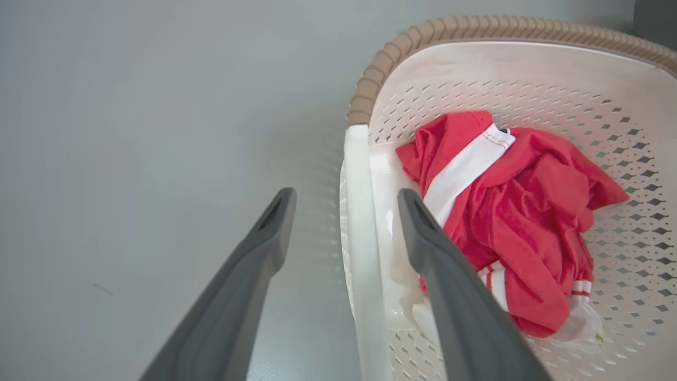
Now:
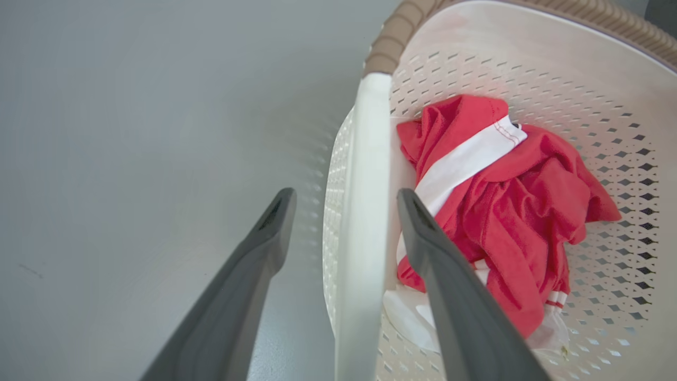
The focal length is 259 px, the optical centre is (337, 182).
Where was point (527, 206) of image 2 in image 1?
[527, 203]
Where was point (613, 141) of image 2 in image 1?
[602, 127]
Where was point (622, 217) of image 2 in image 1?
[629, 197]
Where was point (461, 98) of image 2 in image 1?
[446, 117]
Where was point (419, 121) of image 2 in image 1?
[414, 143]
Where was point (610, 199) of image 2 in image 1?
[614, 182]
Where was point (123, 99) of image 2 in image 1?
[157, 167]
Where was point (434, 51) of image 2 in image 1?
[409, 85]
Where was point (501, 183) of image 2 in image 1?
[499, 186]
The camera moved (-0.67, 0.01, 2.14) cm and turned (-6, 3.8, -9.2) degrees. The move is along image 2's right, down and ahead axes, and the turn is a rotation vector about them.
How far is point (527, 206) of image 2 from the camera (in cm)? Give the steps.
Match in image 1: (527, 203)
Lens distortion: small
With the camera's turn undone = (527, 203) rotated by (6, -3.8, 9.2) degrees = (497, 203)
Disparity in x = 497 - 527 = -30 px
Pixels from centre = 497 - 337 = 160 px
Depth = (focal length * move right - pixels from centre * move ahead) / disparity = (259 * (-0.67) - 160 * 2.14) / (-30) = (-173.53 - 342.4) / (-30) = -515.93 / (-30) = 17.2 cm
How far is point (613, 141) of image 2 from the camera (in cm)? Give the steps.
Match in image 1: (602, 127)
Lens distortion: too large to triangulate
Depth by eye ~ 18.6 cm
